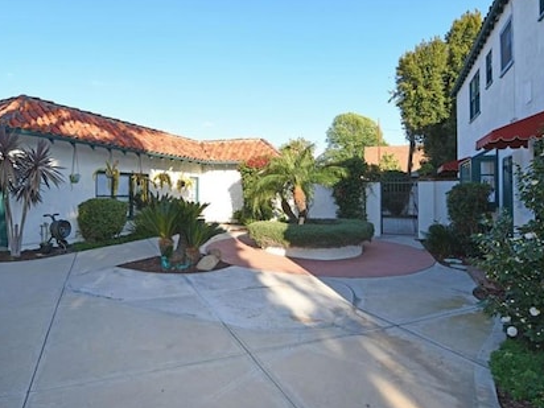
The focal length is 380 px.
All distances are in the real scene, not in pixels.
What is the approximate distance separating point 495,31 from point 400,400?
12.0 meters

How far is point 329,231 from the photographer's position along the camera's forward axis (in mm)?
10506

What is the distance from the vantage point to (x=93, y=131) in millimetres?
13102

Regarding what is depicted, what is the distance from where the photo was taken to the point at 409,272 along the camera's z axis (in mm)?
9102

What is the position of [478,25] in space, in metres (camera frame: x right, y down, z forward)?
(13.55, -11.98, 26.90)

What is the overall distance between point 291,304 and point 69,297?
383 centimetres

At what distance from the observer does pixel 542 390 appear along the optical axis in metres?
3.69

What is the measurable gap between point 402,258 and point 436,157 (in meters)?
18.6

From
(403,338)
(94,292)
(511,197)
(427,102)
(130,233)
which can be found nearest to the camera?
(403,338)

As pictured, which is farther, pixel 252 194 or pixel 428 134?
pixel 428 134

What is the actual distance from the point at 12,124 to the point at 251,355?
985cm

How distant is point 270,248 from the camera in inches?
449

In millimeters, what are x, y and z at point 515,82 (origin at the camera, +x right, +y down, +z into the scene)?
(5641, -2895, 9681)

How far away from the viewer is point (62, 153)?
11.8 m

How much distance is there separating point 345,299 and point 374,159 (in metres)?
39.0

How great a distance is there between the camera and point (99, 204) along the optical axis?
1221 cm

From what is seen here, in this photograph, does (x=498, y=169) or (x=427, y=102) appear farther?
(x=427, y=102)

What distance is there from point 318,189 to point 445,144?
572 inches

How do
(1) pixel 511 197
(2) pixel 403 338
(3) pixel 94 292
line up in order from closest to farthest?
(2) pixel 403 338 → (3) pixel 94 292 → (1) pixel 511 197

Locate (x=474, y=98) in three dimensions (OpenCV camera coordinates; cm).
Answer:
(754, -405, 1538)

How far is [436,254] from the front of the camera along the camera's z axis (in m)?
11.3

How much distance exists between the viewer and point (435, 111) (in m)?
27.3

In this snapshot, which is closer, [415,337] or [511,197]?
[415,337]
